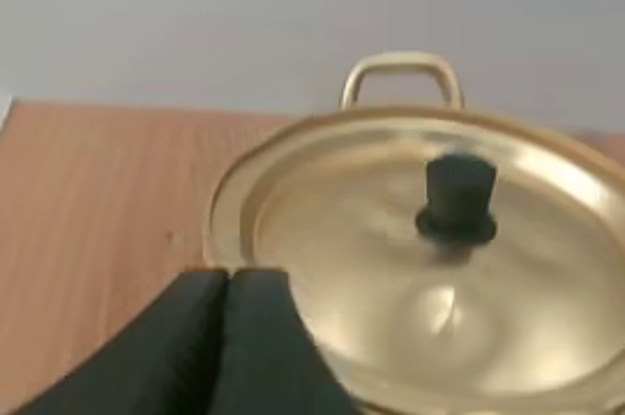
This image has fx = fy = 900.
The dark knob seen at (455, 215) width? About 2.0 cm across.
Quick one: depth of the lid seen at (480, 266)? Maybe 29.1 cm.
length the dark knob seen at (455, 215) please Looks like 3.0 cm.
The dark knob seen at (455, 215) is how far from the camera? It's roughly 29.6 cm from the lens.
